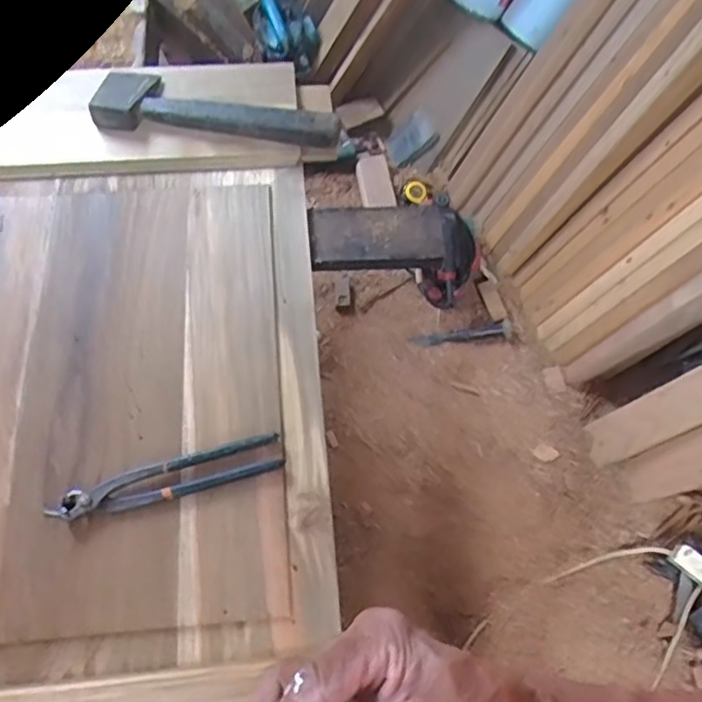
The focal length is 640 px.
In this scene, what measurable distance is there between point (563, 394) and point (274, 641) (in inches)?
38.43

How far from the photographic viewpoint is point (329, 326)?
57.69 inches

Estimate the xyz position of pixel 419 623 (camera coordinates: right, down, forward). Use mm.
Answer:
(130, 516, 1221)

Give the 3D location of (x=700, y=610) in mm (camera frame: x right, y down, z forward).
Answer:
(678, 503, 1251)

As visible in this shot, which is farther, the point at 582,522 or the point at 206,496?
the point at 582,522

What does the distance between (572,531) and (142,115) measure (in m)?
1.07

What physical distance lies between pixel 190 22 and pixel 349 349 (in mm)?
835

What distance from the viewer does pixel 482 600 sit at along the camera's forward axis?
1233mm

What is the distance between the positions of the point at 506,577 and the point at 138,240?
3.031 feet

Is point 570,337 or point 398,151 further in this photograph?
point 398,151

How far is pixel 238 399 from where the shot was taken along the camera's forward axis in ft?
2.29

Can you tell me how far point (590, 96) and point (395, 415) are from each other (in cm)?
72.1

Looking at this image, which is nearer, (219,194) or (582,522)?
(219,194)

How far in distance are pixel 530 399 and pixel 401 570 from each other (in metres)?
0.46

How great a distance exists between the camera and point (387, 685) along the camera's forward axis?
30.3 centimetres

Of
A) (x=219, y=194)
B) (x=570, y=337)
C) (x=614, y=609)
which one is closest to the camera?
(x=219, y=194)

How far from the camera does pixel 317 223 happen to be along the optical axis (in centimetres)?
81.8

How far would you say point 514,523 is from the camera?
1.29 meters

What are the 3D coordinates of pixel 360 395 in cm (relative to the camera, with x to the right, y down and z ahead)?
(2.0, 9.8, 141.3)

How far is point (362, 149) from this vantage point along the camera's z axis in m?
1.58

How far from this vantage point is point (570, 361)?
1.46m

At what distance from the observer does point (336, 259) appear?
31.89 inches

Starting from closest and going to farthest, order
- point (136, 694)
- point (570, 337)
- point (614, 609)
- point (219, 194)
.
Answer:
1. point (136, 694)
2. point (219, 194)
3. point (614, 609)
4. point (570, 337)
